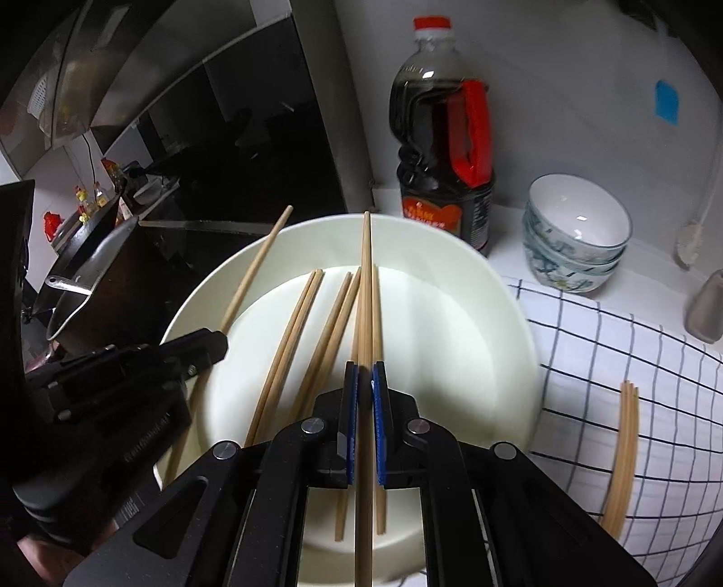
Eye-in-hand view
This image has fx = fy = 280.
[INFO] depth order the loose chopsticks @ (291, 347) vs the basin @ (497, 307) - farther: the loose chopsticks
[INFO] depth order point (345, 277) vs point (581, 386) - farther: point (345, 277)
[INFO] depth order point (272, 521) vs the bottle @ (445, 149) - farther: the bottle @ (445, 149)
[INFO] the bottle @ (445, 149) ↔ point (581, 386) distance: 24.3 centimetres
